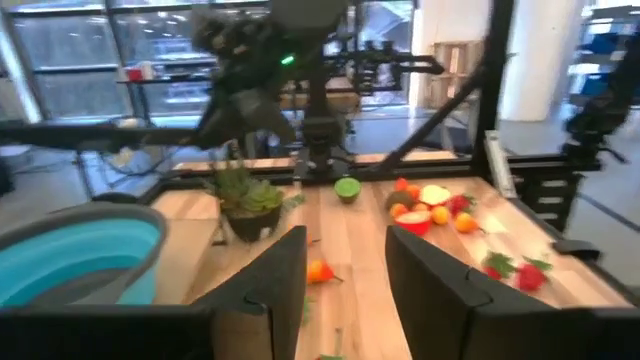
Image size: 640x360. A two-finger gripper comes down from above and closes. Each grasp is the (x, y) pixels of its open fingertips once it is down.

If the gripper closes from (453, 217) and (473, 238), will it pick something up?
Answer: Yes

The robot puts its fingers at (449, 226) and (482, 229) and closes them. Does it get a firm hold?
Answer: Yes

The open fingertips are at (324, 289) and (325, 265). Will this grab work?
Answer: Yes

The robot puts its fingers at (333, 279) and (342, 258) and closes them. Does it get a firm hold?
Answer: No

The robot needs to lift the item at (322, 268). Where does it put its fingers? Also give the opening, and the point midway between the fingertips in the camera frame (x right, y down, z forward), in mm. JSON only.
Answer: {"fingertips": [[308, 275], [340, 277]], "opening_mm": 44, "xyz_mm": [3, 127, 440]}

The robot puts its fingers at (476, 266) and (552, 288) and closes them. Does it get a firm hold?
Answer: Yes

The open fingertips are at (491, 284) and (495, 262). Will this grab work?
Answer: Yes

